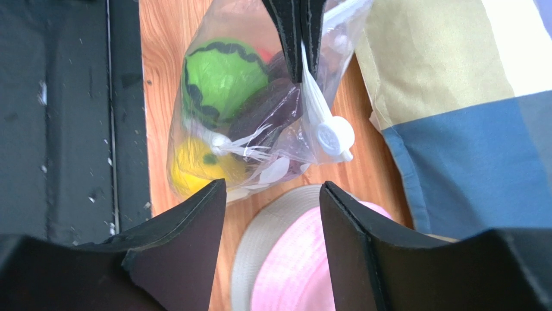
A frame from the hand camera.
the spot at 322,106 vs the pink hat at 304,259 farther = pink hat at 304,259
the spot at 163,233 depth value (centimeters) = 8.0
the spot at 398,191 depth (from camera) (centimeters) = 44.2
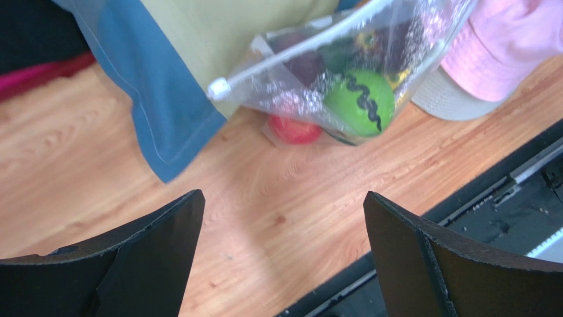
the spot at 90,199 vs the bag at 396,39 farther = spot at 90,199
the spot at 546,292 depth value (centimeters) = 4.8
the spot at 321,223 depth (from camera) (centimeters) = 42.5
